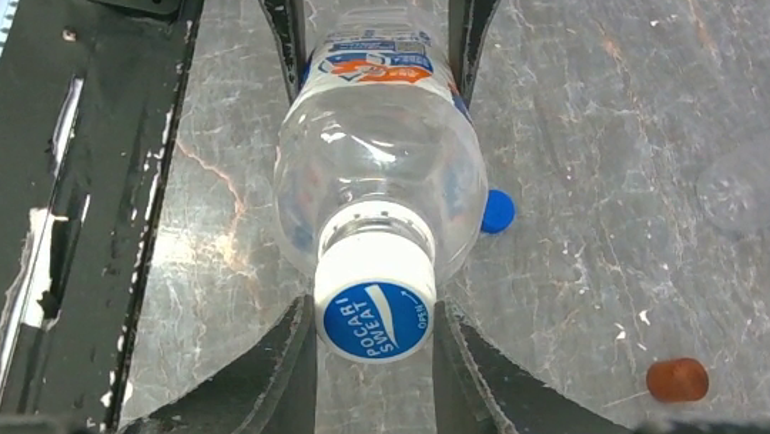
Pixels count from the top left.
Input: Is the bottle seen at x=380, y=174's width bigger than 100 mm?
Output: no
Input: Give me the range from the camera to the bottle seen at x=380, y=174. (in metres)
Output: about 0.164 m
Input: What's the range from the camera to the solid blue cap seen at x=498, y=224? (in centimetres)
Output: about 43.7 cm
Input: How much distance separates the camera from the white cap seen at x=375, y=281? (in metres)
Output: about 0.135 m
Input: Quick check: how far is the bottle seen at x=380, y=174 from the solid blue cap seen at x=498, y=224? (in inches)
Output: about 11.2 in
